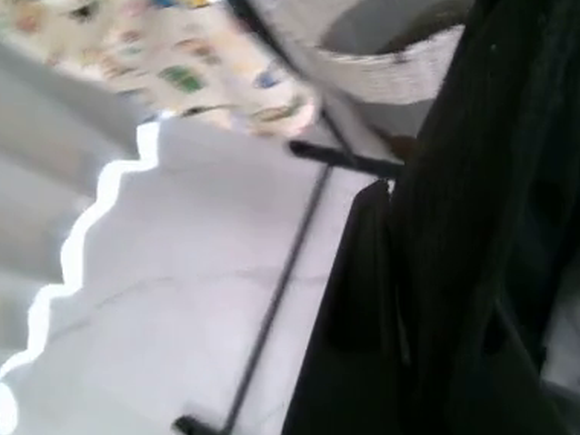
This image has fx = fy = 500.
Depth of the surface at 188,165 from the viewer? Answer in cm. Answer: 142.5 cm
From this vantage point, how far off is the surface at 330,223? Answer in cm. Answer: 121.6 cm
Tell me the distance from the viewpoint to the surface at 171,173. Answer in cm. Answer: 143.7 cm
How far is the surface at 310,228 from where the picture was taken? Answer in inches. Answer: 48.6 in
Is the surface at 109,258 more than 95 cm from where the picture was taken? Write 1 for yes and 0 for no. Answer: 1
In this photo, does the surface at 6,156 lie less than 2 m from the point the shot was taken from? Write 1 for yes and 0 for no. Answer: 1
